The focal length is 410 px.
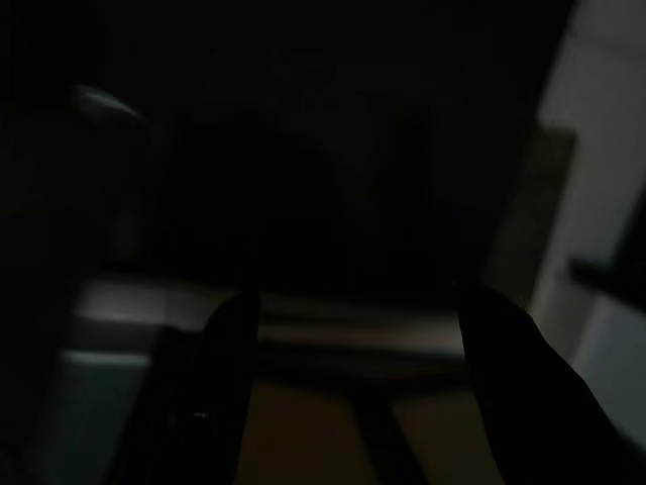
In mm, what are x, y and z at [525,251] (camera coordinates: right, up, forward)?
(379, -27, 756)

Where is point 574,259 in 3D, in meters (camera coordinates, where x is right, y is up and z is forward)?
(0.490, -0.044, 0.784)

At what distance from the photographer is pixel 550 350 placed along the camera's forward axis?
87 millimetres

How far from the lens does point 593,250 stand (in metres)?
0.787

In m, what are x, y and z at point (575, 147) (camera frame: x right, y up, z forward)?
(0.448, 0.158, 0.715)

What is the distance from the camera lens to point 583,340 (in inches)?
30.42

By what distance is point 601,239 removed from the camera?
78.4 cm

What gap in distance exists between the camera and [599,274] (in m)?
0.771

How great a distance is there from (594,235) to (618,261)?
6.1 cm

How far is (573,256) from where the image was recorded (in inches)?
30.80

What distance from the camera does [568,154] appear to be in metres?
0.719

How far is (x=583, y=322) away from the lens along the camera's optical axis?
0.782 meters

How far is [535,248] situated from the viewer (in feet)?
2.489
